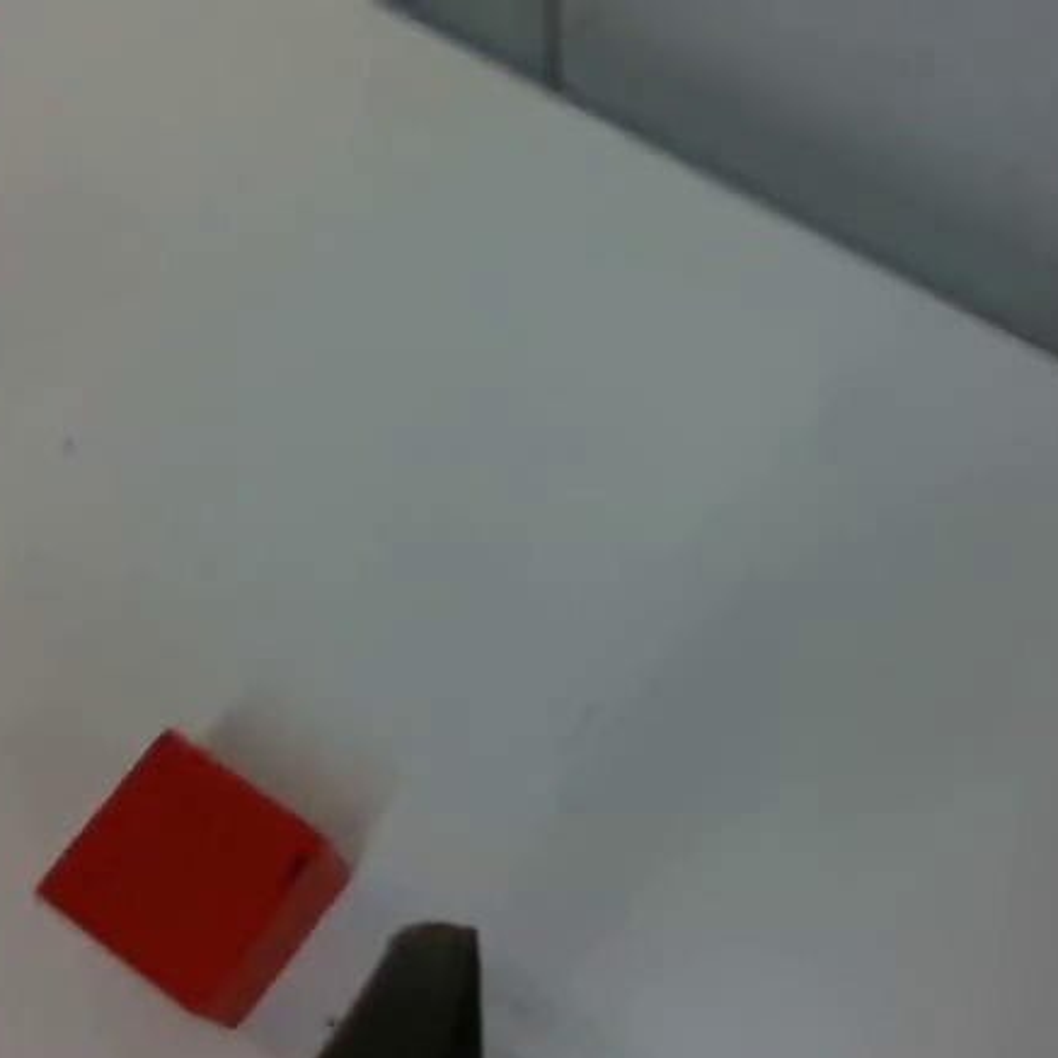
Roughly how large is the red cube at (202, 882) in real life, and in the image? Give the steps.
True size ≈ 5.9 cm
Edge pixels: (105, 806), (292, 952)
Size in pixels = √((292 - 105)² + (952 - 806)²) = 237 px
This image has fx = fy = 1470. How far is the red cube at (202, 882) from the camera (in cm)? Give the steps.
Distance from the camera = focal length · true size / size in pixels = 1470 · 5.9 / 237 = 36.6 cm
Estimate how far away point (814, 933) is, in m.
0.381
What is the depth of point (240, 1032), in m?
0.372
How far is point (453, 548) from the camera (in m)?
0.419
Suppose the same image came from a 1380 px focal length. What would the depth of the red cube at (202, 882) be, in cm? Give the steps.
Distance from the camera = focal length · true size / size in pixels = 1380 · 5.9 / 237 = 34.4 cm
